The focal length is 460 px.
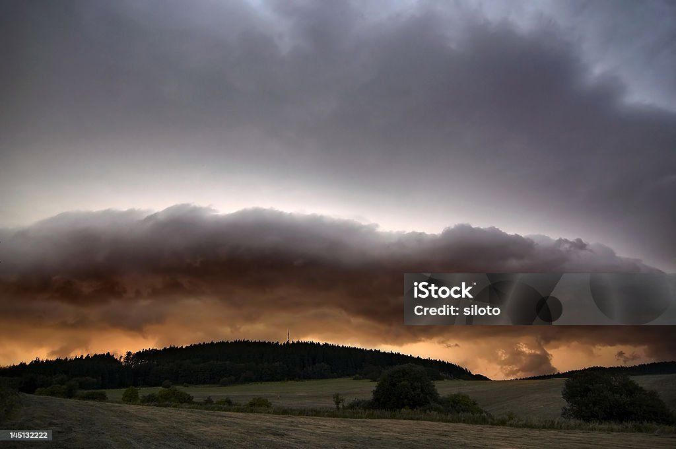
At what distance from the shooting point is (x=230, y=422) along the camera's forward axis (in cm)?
2623

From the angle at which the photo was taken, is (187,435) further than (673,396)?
No

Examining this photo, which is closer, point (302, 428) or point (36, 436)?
point (36, 436)

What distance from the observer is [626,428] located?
30281 millimetres

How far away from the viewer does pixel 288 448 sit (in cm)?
1680

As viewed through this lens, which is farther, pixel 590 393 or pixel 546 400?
pixel 546 400

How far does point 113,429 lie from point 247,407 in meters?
27.0

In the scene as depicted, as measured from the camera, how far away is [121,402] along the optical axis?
6162 cm

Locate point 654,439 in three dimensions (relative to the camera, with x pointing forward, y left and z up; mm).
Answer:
(25062, -17179, -11662)

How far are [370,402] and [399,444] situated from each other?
31318mm

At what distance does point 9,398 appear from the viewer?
32.1 meters

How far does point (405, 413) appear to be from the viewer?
3806 cm

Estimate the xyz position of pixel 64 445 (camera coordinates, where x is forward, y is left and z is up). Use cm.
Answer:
(1499, 888, -717)

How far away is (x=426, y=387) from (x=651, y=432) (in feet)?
70.5

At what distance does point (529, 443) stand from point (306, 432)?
10.5 meters

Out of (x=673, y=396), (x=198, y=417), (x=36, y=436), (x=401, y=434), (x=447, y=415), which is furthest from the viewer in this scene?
(x=673, y=396)

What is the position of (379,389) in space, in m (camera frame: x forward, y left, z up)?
(48.81, -4.36, -17.48)

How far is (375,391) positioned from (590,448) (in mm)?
30700

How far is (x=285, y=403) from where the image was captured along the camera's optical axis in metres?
70.7

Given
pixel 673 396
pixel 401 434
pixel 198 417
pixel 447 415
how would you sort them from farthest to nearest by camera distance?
1. pixel 673 396
2. pixel 447 415
3. pixel 198 417
4. pixel 401 434

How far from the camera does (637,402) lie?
38.2 metres

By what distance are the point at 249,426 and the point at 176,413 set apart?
11.3 meters

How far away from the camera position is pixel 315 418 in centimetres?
3347
